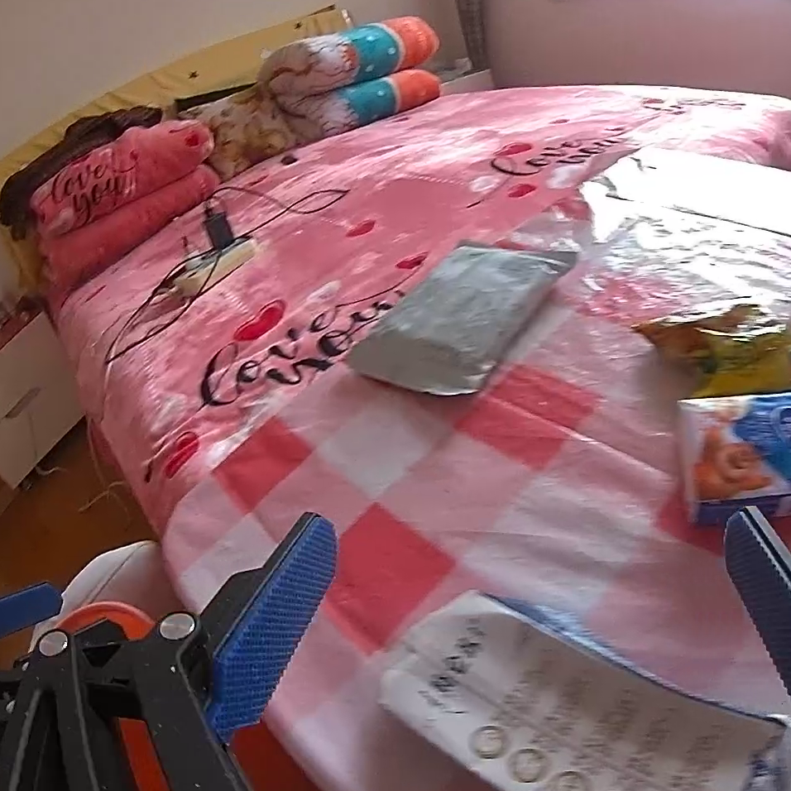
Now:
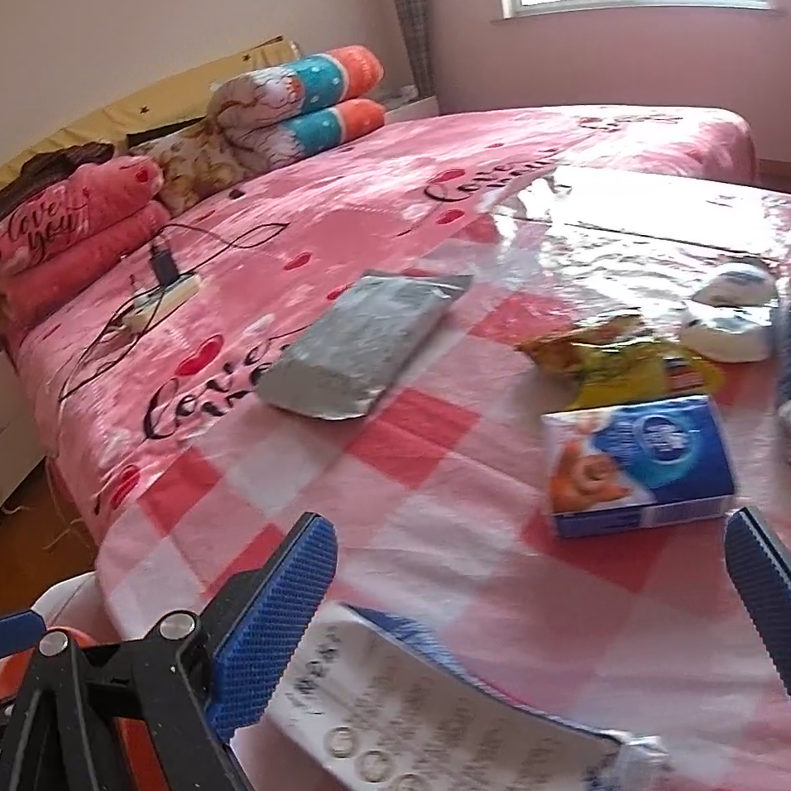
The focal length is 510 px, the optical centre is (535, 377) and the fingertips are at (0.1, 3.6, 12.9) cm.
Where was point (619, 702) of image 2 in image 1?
[763, 687]
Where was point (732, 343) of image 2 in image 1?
out of view
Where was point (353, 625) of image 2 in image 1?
[500, 616]
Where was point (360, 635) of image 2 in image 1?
[509, 628]
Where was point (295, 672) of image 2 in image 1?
[430, 668]
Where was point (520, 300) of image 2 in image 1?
[625, 281]
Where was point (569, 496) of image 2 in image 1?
[714, 484]
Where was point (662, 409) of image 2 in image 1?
out of view
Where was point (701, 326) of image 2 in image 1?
out of view
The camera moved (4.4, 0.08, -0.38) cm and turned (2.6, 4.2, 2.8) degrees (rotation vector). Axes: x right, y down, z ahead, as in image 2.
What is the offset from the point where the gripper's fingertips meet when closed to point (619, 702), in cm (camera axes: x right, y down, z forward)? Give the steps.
Match in image 1: (763, 687)
Lens distortion: too large to triangulate
Depth ≈ 14.5 cm
Right of the camera ≈ 2.8 cm
Down from the camera ≈ 10.9 cm
Offset = (right, down, depth) − fingertips = (2.8, 10.9, 14.5) − (0.1, 3.6, 12.9) = (2.7, 7.3, 1.6) cm
Between the fingers? no
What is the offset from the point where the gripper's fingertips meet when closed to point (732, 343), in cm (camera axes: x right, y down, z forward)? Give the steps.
Match in image 1: out of view, so can't triangulate
Depth ≈ 25.3 cm
Right of the camera ≈ 10.3 cm
Down from the camera ≈ -1.8 cm
Offset = (right, down, depth) − fingertips = (10.3, -1.8, 25.3) − (0.1, 3.6, 12.9) = (10.2, -5.4, 12.4) cm
Between the fingers? no
